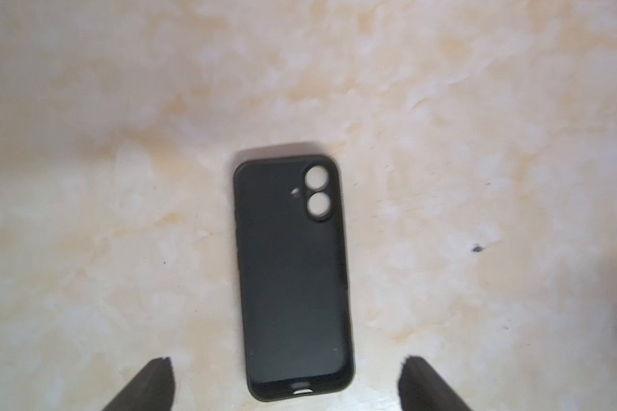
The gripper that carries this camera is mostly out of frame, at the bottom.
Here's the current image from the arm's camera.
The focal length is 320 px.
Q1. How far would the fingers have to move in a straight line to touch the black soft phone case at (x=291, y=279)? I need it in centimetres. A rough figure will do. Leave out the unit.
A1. 13

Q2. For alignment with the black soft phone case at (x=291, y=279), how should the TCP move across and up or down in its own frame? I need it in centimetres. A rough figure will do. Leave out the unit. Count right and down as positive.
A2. 1, 6

